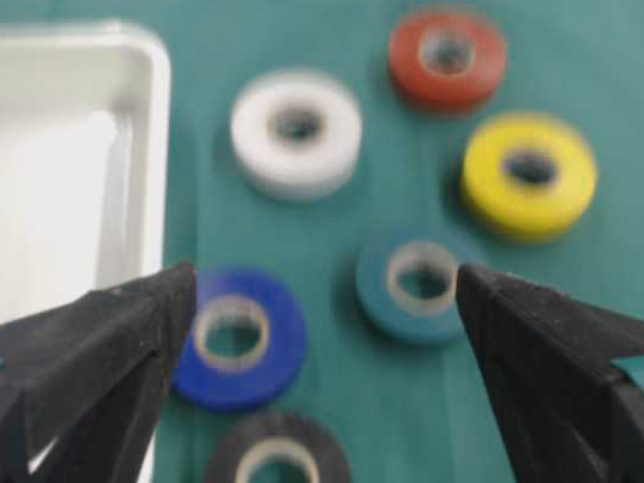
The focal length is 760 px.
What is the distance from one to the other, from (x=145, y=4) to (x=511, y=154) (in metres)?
0.266

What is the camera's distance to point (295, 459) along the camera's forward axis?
356 millimetres

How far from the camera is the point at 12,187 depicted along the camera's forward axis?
43.7cm

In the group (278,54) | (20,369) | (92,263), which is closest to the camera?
(20,369)

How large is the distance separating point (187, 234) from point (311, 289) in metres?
0.077

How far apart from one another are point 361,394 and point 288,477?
55 mm

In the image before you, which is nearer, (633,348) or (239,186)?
(633,348)

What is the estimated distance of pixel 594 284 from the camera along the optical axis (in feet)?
1.382

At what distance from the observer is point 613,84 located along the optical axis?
0.497 meters

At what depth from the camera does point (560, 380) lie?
11.2cm

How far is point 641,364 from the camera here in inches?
3.91

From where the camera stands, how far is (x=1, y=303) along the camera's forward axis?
397 mm

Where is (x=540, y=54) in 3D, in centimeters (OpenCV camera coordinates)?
(14.5, -12.4, 50.8)

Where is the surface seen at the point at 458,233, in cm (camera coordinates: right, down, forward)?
(7.4, -0.5, 41.4)

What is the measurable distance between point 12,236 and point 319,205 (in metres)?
0.171

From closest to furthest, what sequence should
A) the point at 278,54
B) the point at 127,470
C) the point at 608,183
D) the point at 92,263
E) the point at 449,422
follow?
the point at 127,470
the point at 449,422
the point at 92,263
the point at 608,183
the point at 278,54

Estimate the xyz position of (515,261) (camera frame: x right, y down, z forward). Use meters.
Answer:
(0.108, 0.011, 0.427)

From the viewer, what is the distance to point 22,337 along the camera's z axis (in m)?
0.108

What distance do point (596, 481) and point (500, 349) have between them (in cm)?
2.9

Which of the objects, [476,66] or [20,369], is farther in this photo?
[476,66]

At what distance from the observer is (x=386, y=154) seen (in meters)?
0.461

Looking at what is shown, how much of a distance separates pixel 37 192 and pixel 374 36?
0.238 metres
